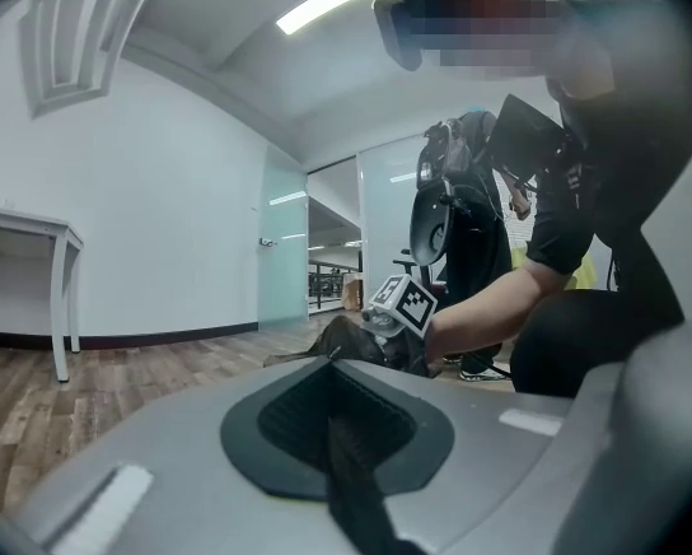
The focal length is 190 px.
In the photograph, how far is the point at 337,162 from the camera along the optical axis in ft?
8.51

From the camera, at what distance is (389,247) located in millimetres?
2304

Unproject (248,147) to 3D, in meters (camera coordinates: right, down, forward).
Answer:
(-1.174, -1.611, 1.883)

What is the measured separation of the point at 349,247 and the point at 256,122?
3.21 m

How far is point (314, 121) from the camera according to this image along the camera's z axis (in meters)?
2.61

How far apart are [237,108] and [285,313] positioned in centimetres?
293.0

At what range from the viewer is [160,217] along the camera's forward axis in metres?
1.13

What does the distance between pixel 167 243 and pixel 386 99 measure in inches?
128.32

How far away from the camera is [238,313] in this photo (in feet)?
6.04

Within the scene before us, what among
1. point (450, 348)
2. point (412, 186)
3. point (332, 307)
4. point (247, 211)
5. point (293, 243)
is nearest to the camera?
point (450, 348)

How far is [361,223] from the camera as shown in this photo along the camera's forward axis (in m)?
2.44

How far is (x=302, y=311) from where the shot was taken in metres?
2.72

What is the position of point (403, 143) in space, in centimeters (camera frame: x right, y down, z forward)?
(80.2, -175.6, 217.8)

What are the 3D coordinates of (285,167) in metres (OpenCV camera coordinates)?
(-0.862, -1.613, 2.459)

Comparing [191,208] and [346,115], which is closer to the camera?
[191,208]

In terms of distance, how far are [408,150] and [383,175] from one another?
46.8 cm

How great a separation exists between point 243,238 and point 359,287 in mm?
2395

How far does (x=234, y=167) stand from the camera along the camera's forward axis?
5.706 ft

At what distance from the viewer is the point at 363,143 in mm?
2372

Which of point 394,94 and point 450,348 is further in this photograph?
point 394,94

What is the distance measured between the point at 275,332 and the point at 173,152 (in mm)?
2102

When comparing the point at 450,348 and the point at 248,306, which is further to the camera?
the point at 248,306

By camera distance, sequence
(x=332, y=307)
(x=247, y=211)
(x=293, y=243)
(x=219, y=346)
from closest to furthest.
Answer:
(x=219, y=346), (x=247, y=211), (x=293, y=243), (x=332, y=307)
